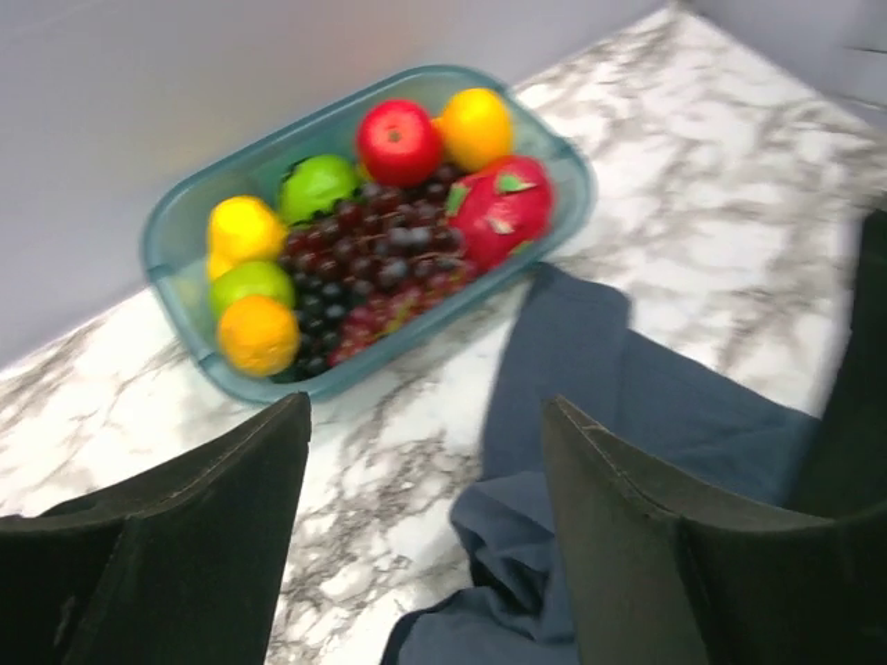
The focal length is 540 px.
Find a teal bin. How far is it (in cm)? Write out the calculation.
Pixel: (173, 241)
Edges: (181, 338), (533, 115)
Apparent size = sqrt((533 - 181)^2 + (338 - 115)^2) = 417 px
True size ≈ 37.0 cm
Distance = focal length * true size / apparent size = 540 * 37.0 / 417 = 47.9 cm
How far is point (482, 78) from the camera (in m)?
0.527
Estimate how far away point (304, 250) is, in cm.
45.0
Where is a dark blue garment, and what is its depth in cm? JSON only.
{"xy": [574, 349], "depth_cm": 48.0}
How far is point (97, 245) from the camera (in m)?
0.472
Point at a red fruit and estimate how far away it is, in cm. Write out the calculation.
Pixel: (398, 139)
Edges: (378, 104), (418, 184)
Apparent size = sqrt((418 - 378)^2 + (184 - 104)^2) = 89 px
True size ≈ 7.5 cm
Distance = focal length * true size / apparent size = 540 * 7.5 / 89 = 45.5 cm
